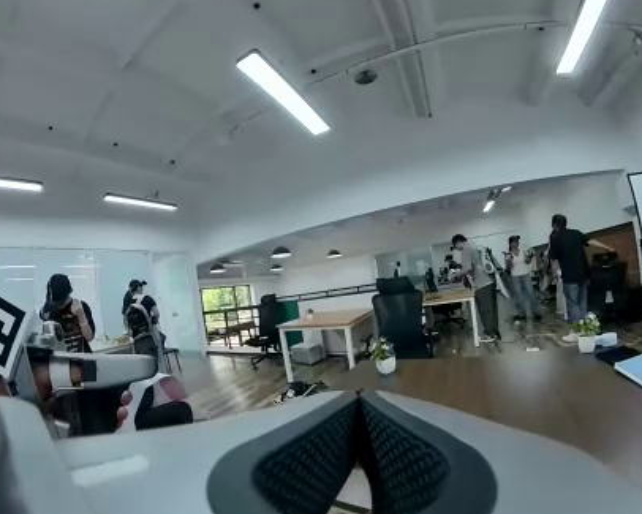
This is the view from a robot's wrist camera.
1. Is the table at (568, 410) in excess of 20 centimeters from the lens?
Yes
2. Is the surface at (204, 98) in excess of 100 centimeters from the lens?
Yes
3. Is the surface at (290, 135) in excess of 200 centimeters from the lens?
Yes
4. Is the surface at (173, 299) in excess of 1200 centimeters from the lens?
No
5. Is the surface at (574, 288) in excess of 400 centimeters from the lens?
No
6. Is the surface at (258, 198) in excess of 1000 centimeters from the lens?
No
